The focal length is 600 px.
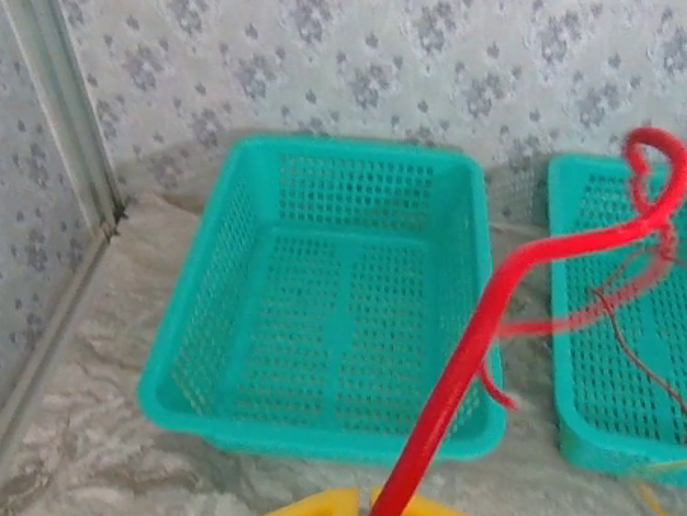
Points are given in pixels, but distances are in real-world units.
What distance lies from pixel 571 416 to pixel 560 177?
29.0 cm

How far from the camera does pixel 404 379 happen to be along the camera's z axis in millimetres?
550

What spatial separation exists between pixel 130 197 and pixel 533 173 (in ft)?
1.579

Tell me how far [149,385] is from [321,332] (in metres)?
0.205

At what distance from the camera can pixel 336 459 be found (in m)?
0.494

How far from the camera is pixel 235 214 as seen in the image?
0.599m

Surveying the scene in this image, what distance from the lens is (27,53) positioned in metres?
0.580

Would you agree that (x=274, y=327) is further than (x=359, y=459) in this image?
Yes

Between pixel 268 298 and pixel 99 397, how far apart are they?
0.186 metres

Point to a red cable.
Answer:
(469, 376)

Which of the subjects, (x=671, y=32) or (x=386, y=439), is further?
(x=671, y=32)

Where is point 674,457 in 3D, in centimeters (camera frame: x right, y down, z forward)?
(22.7, 13.7, 39.2)

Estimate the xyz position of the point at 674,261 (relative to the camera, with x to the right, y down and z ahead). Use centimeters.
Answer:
(37.8, 0.4, 66.8)

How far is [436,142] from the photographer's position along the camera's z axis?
2.143ft

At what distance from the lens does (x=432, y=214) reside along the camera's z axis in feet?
2.183

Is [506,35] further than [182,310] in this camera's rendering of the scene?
Yes

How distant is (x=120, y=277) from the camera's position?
25.08 inches

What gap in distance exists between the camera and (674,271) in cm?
66.2
